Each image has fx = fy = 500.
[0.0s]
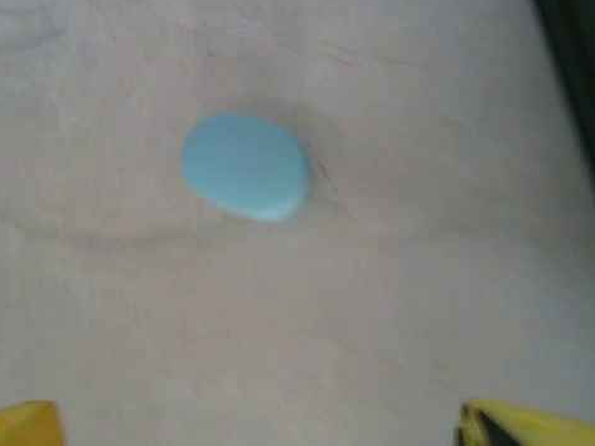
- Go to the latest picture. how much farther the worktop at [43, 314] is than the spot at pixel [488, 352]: 55 millimetres
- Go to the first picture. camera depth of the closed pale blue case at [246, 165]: 211 millimetres
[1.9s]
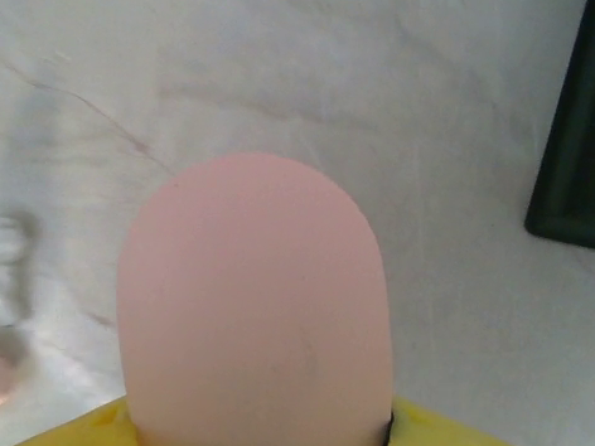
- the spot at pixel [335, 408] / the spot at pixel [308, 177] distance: 35 millimetres
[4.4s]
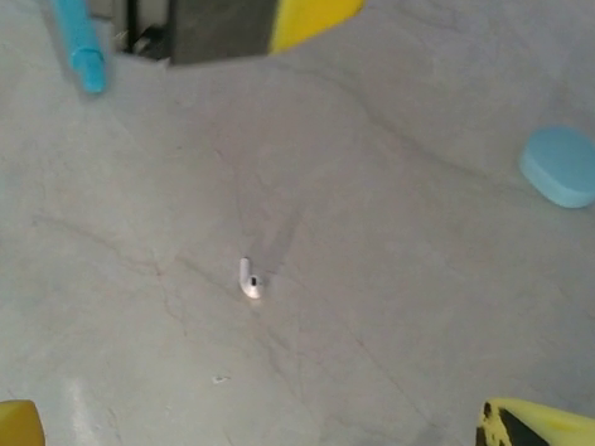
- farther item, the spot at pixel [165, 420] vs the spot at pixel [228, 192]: the spot at pixel [228, 192]
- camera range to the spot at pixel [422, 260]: 339 millimetres
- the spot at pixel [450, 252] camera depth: 341 millimetres
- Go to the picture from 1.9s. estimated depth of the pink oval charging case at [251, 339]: 72 millimetres
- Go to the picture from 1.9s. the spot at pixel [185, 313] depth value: 72 millimetres
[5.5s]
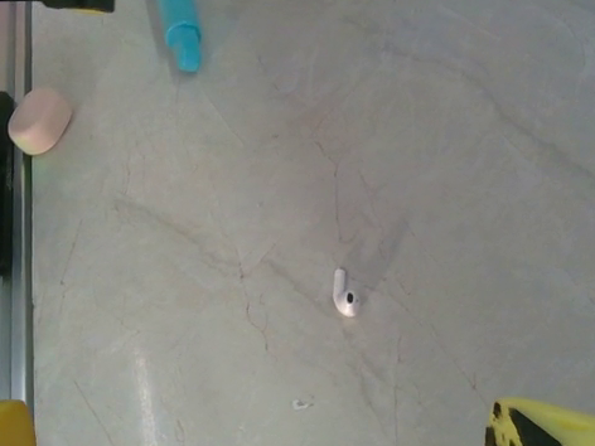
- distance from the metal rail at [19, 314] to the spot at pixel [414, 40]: 360 millimetres
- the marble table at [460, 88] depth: 370 millimetres
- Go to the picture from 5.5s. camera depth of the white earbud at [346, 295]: 287 millimetres
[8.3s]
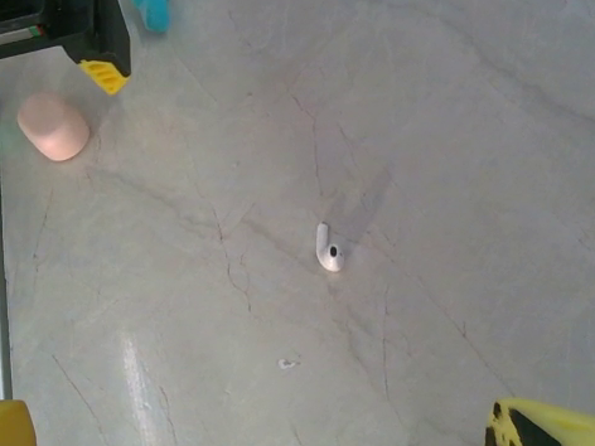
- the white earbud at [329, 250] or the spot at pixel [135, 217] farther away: the spot at pixel [135, 217]
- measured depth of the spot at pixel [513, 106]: 319 millimetres
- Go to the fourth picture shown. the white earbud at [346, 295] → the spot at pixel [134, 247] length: 156 millimetres
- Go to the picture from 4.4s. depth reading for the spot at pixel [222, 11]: 153 millimetres
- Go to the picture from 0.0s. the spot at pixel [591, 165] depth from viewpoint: 197 millimetres
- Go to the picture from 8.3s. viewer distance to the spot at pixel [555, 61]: 330 millimetres
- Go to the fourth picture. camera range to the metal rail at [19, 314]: 330 millimetres
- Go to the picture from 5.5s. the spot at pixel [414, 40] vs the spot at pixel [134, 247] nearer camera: the spot at pixel [134, 247]
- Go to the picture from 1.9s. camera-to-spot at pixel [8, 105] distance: 141 millimetres
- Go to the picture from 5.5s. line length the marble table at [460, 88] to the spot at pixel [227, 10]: 227 millimetres
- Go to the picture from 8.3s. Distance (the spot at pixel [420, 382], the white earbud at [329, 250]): 82 millimetres
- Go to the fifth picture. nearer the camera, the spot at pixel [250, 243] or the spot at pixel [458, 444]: the spot at pixel [458, 444]
